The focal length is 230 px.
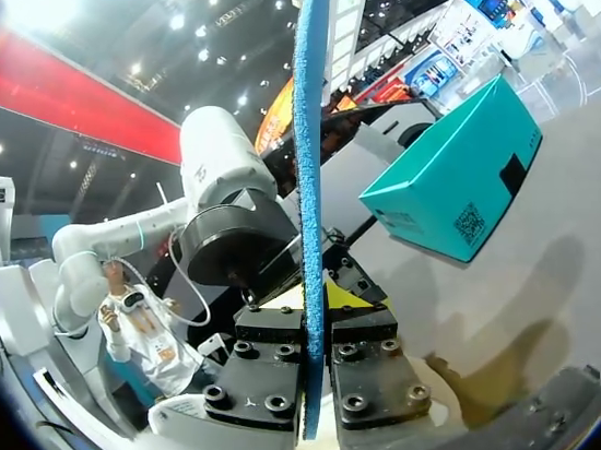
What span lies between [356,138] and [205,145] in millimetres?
635

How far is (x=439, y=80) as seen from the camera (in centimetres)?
499.2

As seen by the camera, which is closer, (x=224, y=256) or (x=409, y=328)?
(x=224, y=256)

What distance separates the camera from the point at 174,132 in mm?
4950

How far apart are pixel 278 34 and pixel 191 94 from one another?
2.795 metres

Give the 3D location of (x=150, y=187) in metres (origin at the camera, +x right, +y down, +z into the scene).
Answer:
(-4.224, -0.927, 5.459)

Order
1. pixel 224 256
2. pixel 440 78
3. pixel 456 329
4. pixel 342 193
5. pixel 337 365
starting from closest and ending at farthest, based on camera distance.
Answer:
pixel 337 365, pixel 224 256, pixel 456 329, pixel 342 193, pixel 440 78

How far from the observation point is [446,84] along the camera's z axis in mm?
4829

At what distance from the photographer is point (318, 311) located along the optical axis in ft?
0.266

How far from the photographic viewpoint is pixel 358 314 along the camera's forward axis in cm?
8.4

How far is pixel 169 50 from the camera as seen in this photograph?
357.4 cm

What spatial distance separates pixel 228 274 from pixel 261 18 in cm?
644.2

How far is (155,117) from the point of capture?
4396 millimetres

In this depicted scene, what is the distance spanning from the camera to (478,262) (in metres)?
0.231

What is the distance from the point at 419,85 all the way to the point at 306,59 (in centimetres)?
750.7

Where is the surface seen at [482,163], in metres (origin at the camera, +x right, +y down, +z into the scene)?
(0.243, -0.077, 0.233)

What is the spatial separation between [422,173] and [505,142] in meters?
0.169

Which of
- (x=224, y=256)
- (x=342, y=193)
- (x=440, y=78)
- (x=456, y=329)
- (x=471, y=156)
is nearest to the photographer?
(x=224, y=256)

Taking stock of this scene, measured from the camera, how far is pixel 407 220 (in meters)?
0.362

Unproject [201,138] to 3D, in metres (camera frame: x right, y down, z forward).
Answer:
(-0.126, -0.105, 0.258)

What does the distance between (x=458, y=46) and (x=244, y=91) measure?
21.339 ft

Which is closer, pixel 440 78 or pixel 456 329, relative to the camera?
pixel 456 329

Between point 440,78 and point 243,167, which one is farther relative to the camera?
point 440,78
